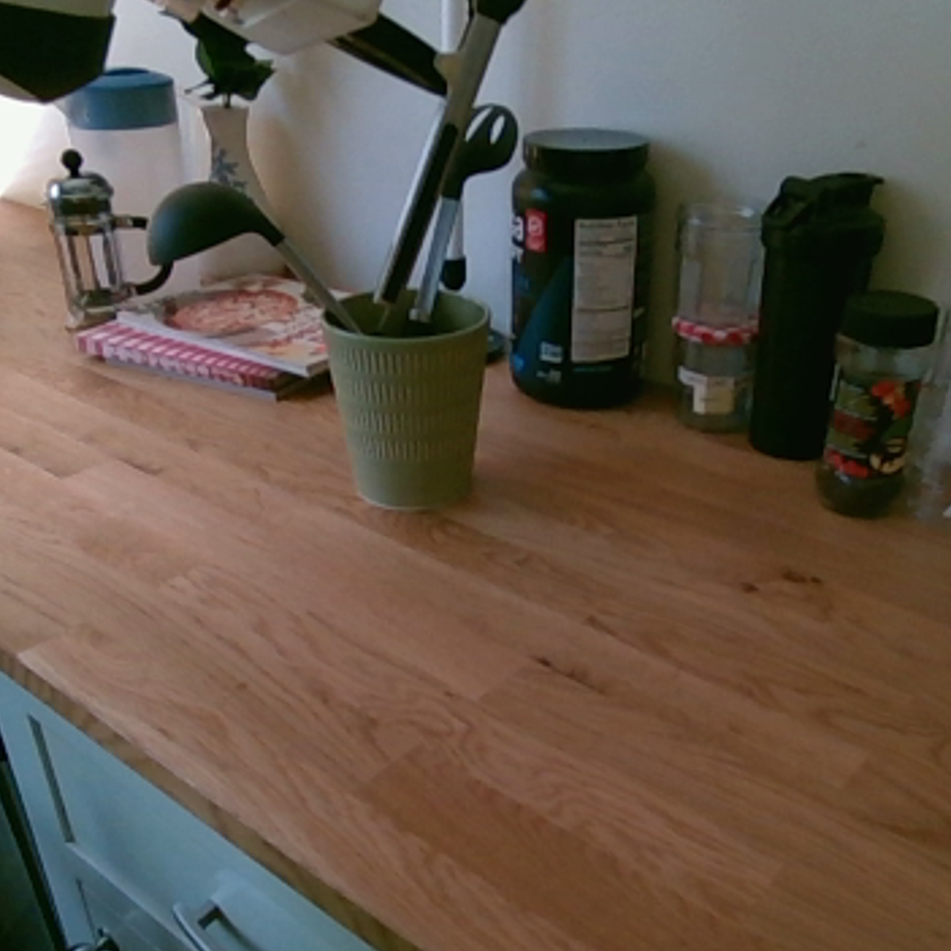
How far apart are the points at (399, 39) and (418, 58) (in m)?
0.018
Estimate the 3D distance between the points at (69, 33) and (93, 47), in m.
0.018
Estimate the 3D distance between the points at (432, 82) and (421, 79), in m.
0.008
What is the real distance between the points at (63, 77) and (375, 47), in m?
0.223
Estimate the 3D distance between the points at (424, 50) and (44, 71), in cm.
27.0
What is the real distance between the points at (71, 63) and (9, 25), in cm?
3.4
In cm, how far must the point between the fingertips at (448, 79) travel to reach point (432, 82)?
1.9
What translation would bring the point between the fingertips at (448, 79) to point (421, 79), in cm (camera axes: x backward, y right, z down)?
1.7, -1.7, 0.8
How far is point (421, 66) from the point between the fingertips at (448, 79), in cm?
2.8
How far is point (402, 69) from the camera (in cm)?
70.8
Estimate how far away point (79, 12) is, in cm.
52.1
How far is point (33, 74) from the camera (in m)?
0.524
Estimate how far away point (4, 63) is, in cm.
51.4
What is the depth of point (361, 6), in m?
0.600
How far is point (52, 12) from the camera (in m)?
0.510
